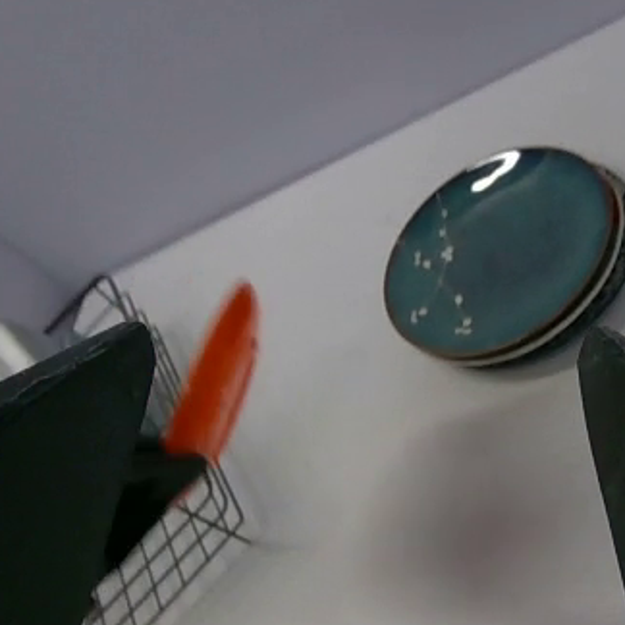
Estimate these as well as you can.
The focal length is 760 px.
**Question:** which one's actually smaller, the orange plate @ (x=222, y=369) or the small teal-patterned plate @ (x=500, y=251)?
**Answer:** The orange plate.

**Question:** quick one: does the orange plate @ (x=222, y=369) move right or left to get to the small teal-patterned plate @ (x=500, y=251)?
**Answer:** Right.

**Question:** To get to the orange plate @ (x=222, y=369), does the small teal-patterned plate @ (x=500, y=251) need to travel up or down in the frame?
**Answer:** Down.

